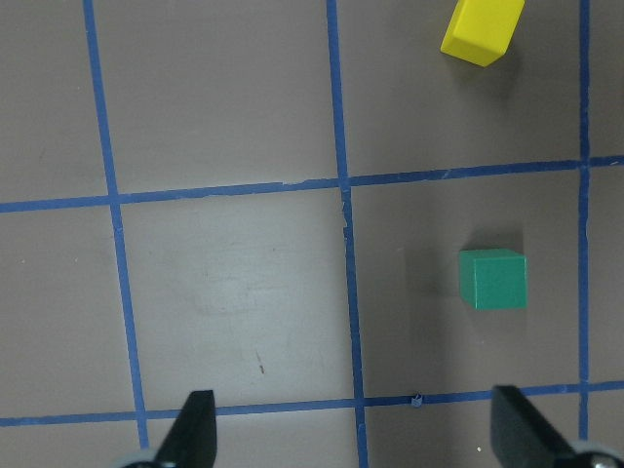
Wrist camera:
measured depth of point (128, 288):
47.8cm
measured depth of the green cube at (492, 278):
41.7cm
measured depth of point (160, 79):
45.0cm
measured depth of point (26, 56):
45.0cm
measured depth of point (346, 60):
44.5cm
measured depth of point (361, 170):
45.8cm
